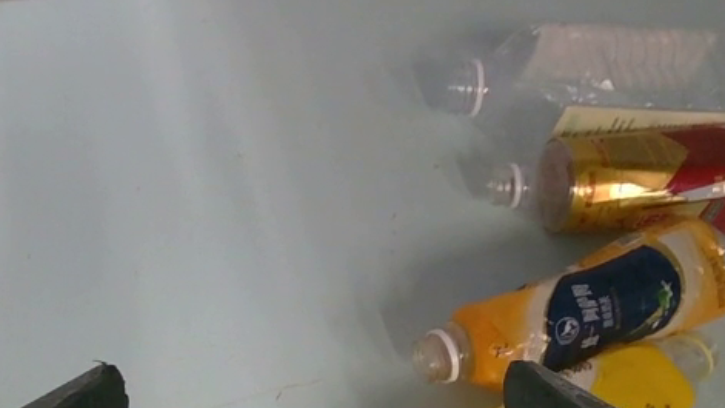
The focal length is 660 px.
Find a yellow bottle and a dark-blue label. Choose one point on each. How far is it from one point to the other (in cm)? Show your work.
Yellow bottle: pixel (656, 284), depth ≈ 38.5 cm
Dark-blue label: pixel (614, 299), depth ≈ 37.7 cm
Offset in the image plane ≈ 3.0 cm
Depth offset = 38.5 − 37.7 = 0.8 cm
Total distance = √(offset in the image plane² + depth offset²) = √(3.0² + 0.8²) = 3.1 cm
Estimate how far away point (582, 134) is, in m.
0.459
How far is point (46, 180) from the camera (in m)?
0.460
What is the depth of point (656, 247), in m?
0.395
